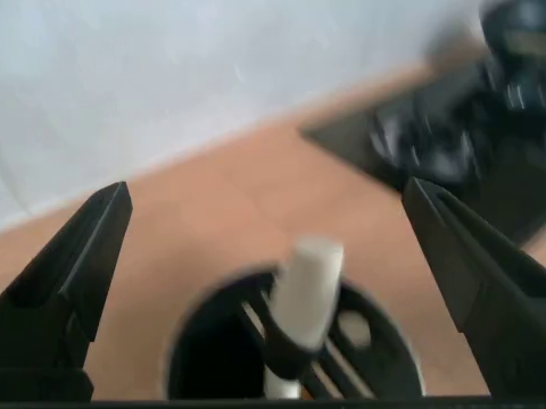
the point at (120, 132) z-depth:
59 centimetres
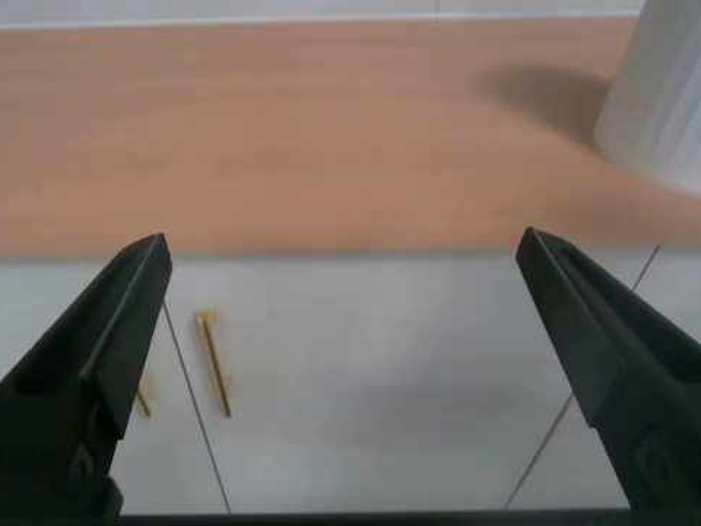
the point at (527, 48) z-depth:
68 centimetres
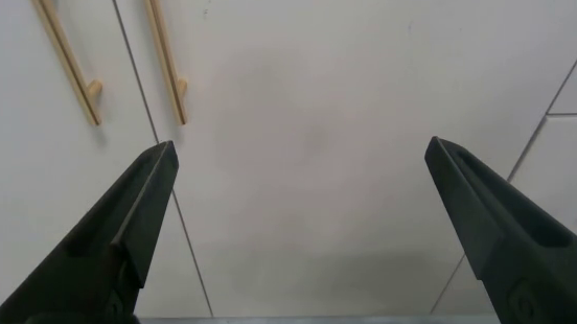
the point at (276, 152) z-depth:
35 centimetres
